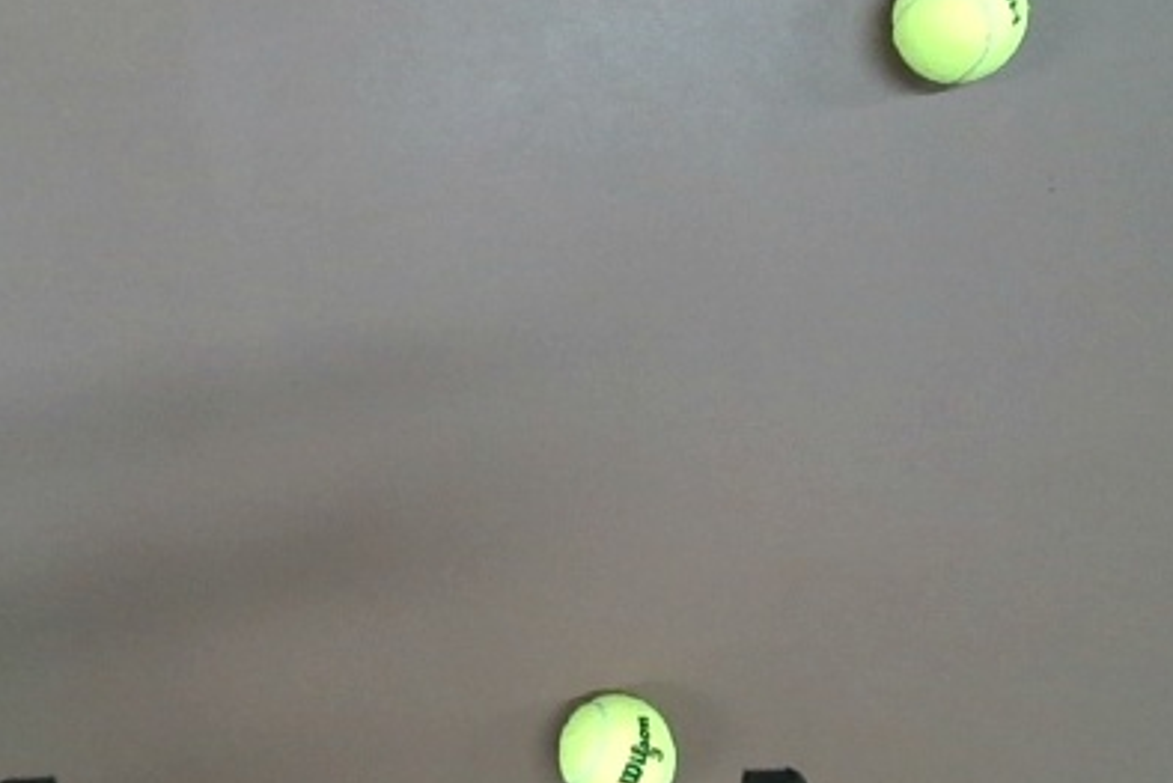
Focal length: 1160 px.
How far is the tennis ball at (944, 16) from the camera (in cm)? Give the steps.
Physical size ≈ 6.6 cm
Endpoints: (894, 16), (1028, 16)
Apparent size = 1028 - 894 = 134 px
Depth = focal length × physical size / apparent size = 1160 × 6.6 / 134 = 57.1 cm
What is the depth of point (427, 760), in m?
0.718
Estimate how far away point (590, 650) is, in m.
0.706
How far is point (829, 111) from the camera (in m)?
0.648
